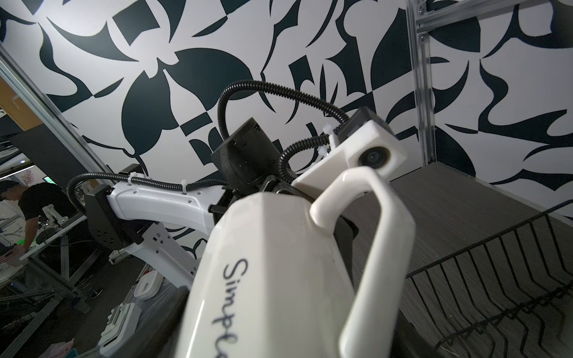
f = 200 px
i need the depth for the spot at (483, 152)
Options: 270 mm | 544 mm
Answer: 544 mm
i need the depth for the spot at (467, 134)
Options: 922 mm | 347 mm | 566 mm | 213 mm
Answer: 566 mm
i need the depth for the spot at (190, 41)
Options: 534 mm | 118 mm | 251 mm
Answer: 534 mm
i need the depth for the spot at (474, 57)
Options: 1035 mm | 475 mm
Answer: 475 mm
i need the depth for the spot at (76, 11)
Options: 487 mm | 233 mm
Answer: 487 mm
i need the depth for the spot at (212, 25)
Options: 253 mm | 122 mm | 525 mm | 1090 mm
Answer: 525 mm
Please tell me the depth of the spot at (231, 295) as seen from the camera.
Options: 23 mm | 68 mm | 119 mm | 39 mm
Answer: 68 mm
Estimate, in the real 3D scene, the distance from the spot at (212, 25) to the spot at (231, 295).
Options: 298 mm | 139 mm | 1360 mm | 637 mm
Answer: 637 mm
